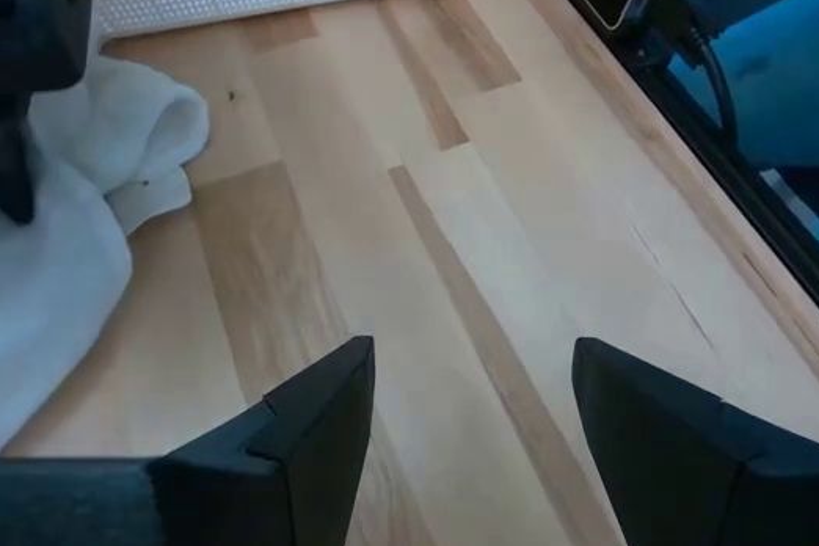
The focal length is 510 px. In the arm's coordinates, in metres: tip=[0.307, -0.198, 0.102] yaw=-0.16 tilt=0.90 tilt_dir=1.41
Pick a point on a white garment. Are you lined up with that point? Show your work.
White garment: pixel (22, 281)
Spot straight below the gripper: (459, 457)
Gap right in the image ≈ -0.160 m
Gap up in the image ≈ 0.054 m
Image right, in the arm's axes = (cos(yaw), sin(yaw)) = (cos(-0.16), sin(-0.16)) = (0.987, -0.159)
Image up, in the arm's axes = (-sin(yaw), cos(yaw)) = (0.159, 0.987)
Move = gap right · image right + gap up · image up = -0.160 · (0.987, -0.159) + 0.054 · (0.159, 0.987) = (-0.149, 0.079) m
Target = tip + move = (0.307, -0.198) + (-0.149, 0.079) = (0.158, -0.119) m
Length of the move = √((-0.149)² + 0.079²) = 0.169 m
Lined up (within 0.02 m)? 0.169 ≥ 0.02, so no
